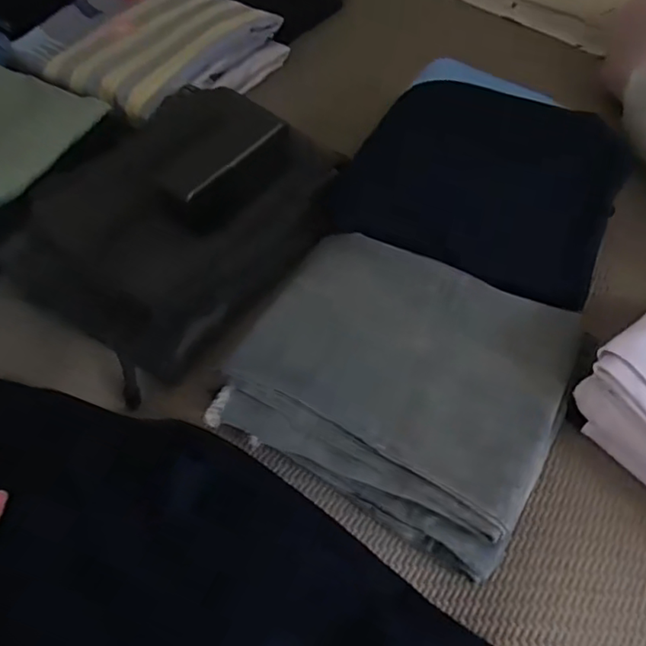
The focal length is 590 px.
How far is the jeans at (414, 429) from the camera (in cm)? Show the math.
Edges: (254, 322), (547, 458)
Actual size ≈ 26.8 cm
Size in the image = √((547 − 254)² + (458 − 322)²) = 323 px
Distance = focal length × actual size ÷ size in the image = 590 × 26.8 ÷ 323 = 49.0 cm
